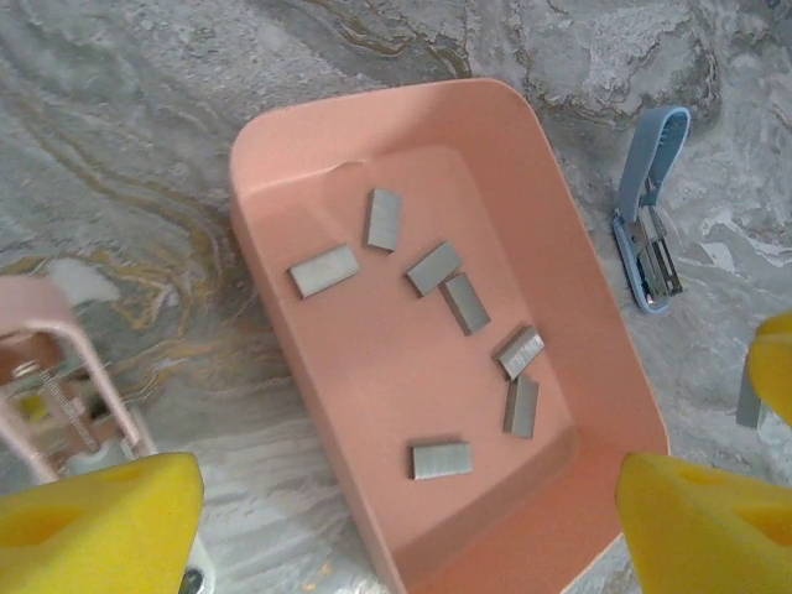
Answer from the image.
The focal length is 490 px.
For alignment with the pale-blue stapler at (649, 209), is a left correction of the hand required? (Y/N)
N.
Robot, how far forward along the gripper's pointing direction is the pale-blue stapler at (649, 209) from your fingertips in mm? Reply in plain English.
Estimated 198 mm.
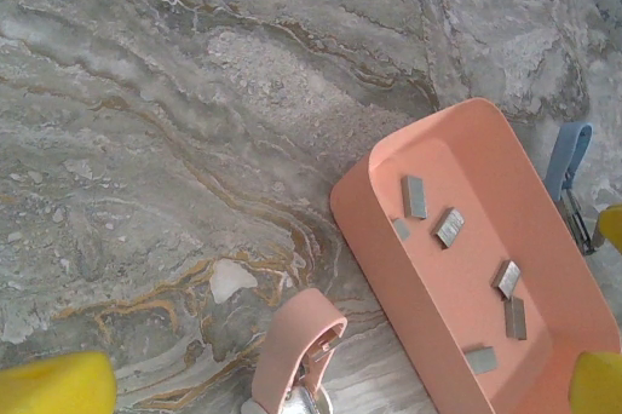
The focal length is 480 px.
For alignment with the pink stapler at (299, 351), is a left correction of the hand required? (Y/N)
Y.
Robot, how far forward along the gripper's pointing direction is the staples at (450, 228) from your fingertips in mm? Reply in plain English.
Estimated 185 mm.
